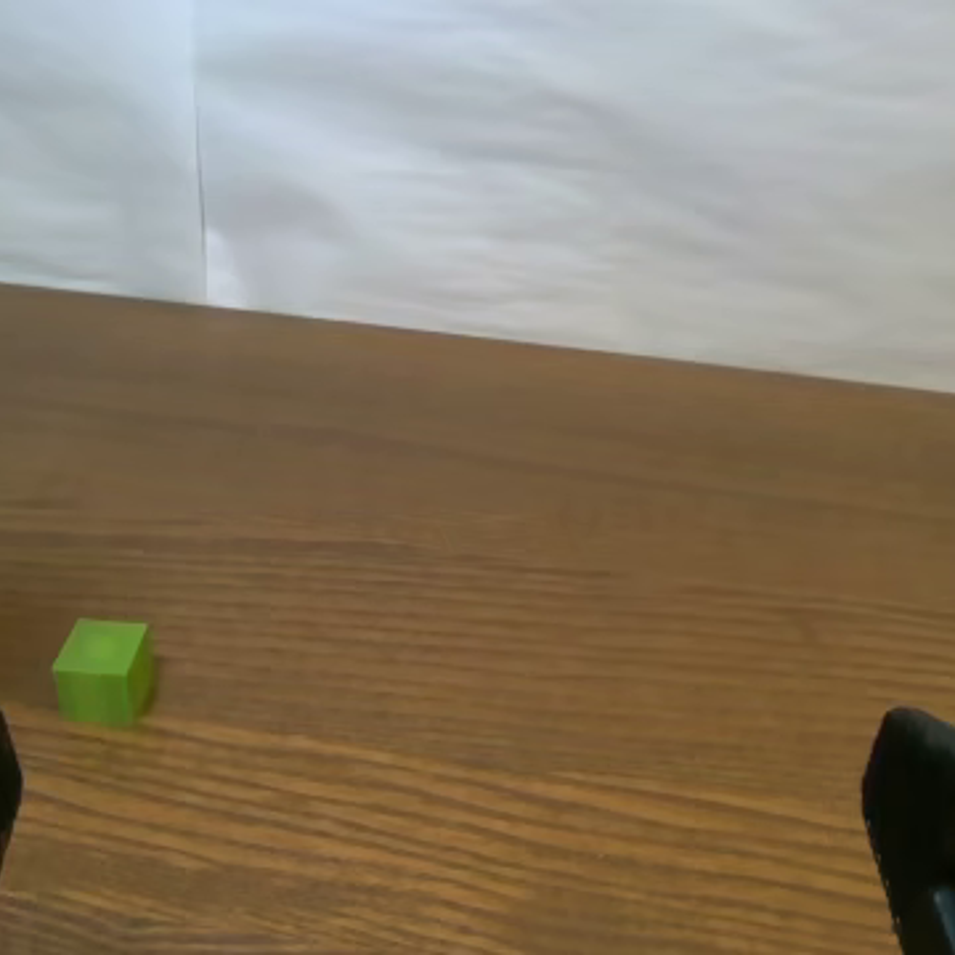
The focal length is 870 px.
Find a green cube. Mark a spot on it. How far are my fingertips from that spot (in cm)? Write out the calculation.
Where the fingertips would meet: at (439, 753), depth ≈ 9.9 cm
Green cube: at (104, 669), depth ≈ 30.7 cm
Ahead = object depth − fingertip depth = 30.7 − 9.9 = 20.8 cm
Right of the fingertips ≈ -11.8 cm
Down from the fingertips ≈ 3.4 cm
Total distance = √(ahead² + right² + down²) = √(20.8² + (-11.8)² + 3.4²) = 24.2 cm
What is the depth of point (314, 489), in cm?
45.4
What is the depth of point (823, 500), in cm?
48.4
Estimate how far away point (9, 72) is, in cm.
57.2
